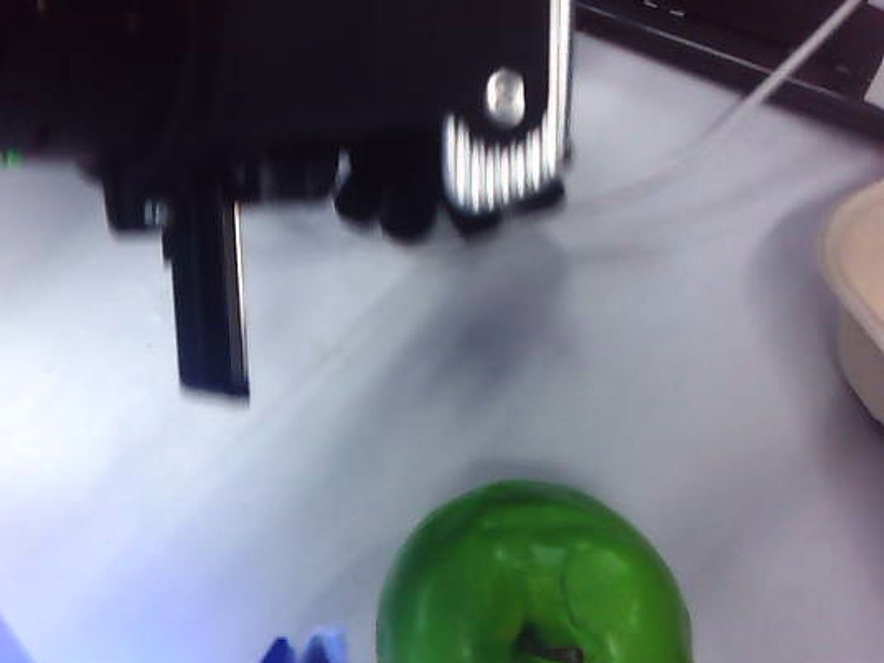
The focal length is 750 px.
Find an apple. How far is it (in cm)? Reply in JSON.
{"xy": [533, 619], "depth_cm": 18.2}
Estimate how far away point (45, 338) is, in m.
0.304
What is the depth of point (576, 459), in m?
0.254
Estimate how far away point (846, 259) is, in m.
0.213
